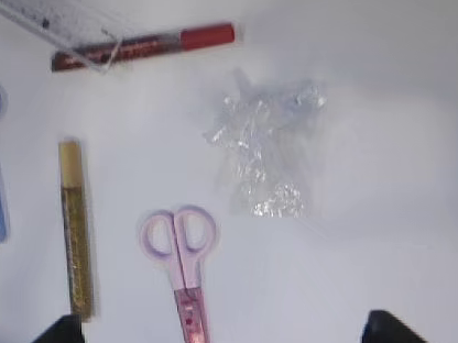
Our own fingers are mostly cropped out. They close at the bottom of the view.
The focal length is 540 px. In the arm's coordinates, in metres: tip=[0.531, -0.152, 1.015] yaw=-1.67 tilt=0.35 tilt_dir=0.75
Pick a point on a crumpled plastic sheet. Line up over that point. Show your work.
Crumpled plastic sheet: pixel (264, 147)
Where the gripper would land: (309, 186)
Gap right in the picture: about -0.029 m
Gap up in the picture: about 0.023 m
Picture right, in the arm's axes = (cos(yaw), sin(yaw)) = (cos(-1.67), sin(-1.67)) = (-0.099, -0.995)
Picture up, in the arm's axes = (-sin(yaw), cos(yaw)) = (0.995, -0.099)
Move = gap right * picture right + gap up * picture up = -0.029 * (-0.099, -0.995) + 0.023 * (0.995, -0.099) = (0.026, 0.027) m
Target = tip + move = (0.531, -0.152) + (0.026, 0.027) = (0.557, -0.125) m
Length of the move = sqrt(0.026^2 + 0.027^2) = 0.037 m
Lined up before moving (within 0.02 m)? 0.037 >= 0.02, so no
